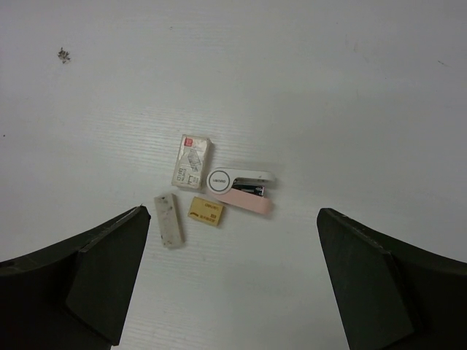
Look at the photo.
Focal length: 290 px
Q: Give me the width of the yellow eraser, please.
A) 0.011 m
B) 0.022 m
A: B)
Q: which is larger the white cardboard staple box at (188, 171) or the yellow eraser
A) the yellow eraser
B) the white cardboard staple box
A: B)
Q: Hey, how wide's the pink stapler?
A) 0.035 m
B) 0.065 m
C) 0.019 m
A: A)
Q: Let me know whether the white cardboard staple box at (188, 171) exceeds 0.068 m in width.
A) Yes
B) No
A: B)
Q: Measure the white cardboard staple box at (188, 171) to the yellow eraser at (206, 211), straight line.
A) 0.026 m
B) 0.045 m
A: B)
Q: Please estimate the real-world length of the pink stapler, taking its longest visible dimension.
A) 0.027 m
B) 0.054 m
A: B)
Q: How far off is the yellow eraser from whoever took this picture?
A) 0.163 m
B) 0.289 m
A: B)
